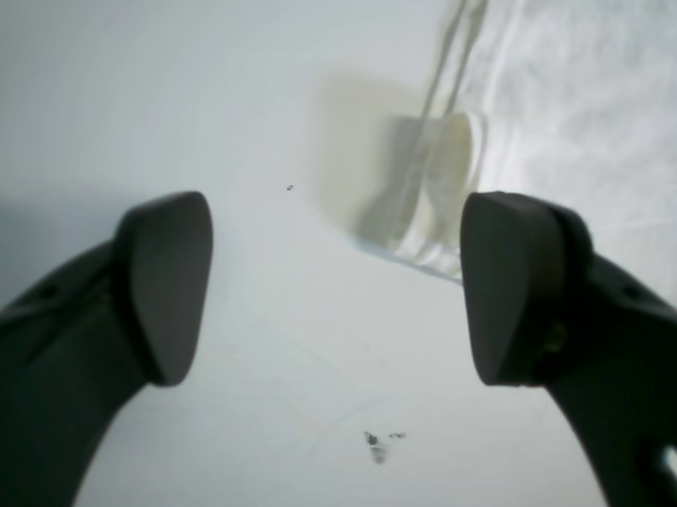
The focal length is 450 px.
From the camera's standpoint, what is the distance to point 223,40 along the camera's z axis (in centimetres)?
22.7

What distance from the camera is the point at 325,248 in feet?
0.705

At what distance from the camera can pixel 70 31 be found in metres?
0.224

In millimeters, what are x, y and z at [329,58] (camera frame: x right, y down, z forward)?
(-5, -99, 229)

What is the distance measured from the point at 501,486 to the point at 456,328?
7.4cm

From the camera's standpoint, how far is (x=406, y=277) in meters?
0.215

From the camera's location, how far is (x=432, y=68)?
231 millimetres

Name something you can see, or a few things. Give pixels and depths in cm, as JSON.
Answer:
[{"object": "T-shirt", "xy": [654, 111], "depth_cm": 23.5}, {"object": "bare white worktop", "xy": [58, 70], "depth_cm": 22.0}]

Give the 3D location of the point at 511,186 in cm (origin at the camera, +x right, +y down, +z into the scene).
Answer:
(8.7, -3.4, 22.4)

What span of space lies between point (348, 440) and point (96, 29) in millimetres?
233

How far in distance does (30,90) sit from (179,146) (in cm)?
7.7

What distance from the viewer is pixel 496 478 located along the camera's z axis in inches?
8.04

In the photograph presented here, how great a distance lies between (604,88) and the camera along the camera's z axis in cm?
23.5

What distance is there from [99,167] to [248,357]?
0.114 metres

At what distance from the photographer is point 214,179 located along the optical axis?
217 millimetres
